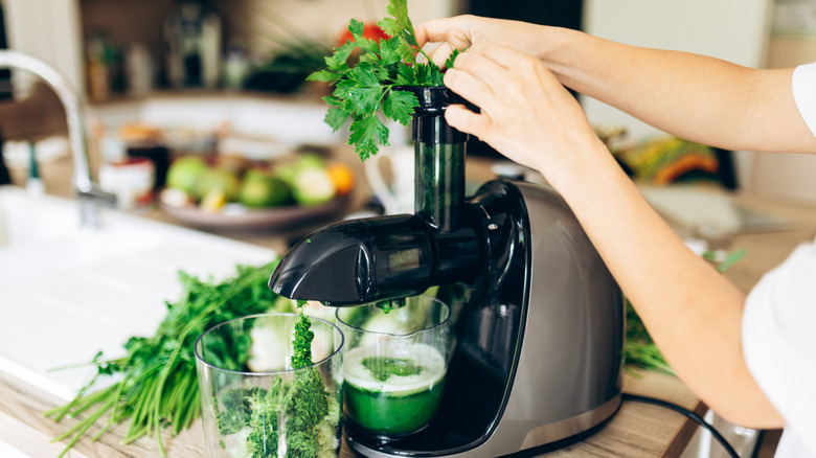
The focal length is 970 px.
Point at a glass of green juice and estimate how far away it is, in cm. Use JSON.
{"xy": [394, 363], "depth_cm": 84.2}
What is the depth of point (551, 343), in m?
0.873
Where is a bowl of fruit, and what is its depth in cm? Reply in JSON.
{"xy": [255, 191], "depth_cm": 158.8}
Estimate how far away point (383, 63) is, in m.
0.806
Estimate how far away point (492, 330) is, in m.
0.885
